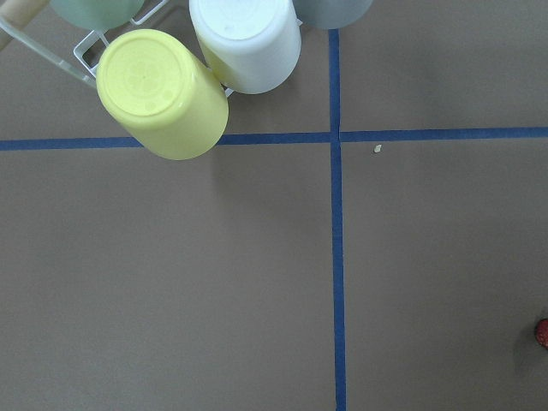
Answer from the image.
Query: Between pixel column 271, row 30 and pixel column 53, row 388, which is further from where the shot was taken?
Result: Pixel column 53, row 388
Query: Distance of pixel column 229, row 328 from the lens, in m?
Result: 0.377 m
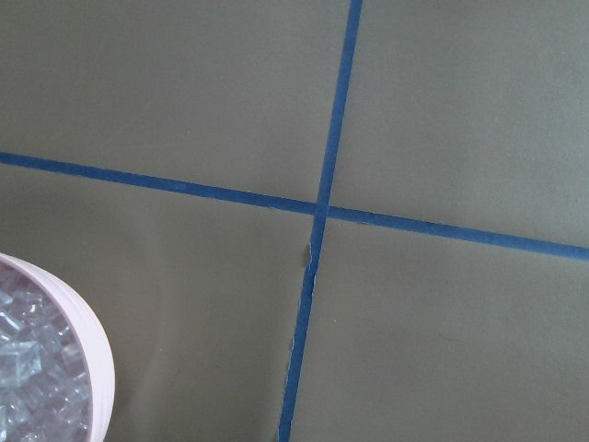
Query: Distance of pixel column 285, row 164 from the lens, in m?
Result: 0.362 m
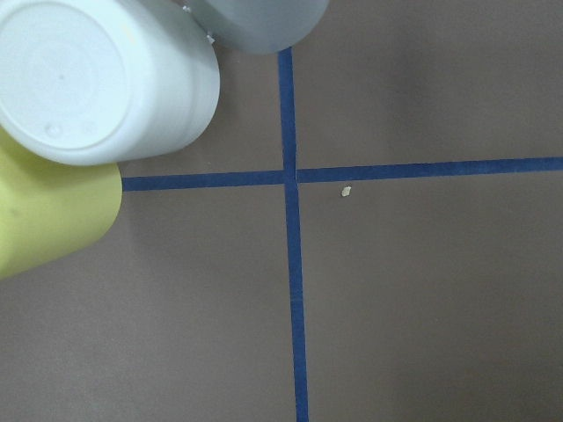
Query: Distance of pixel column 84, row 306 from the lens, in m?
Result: 0.308 m
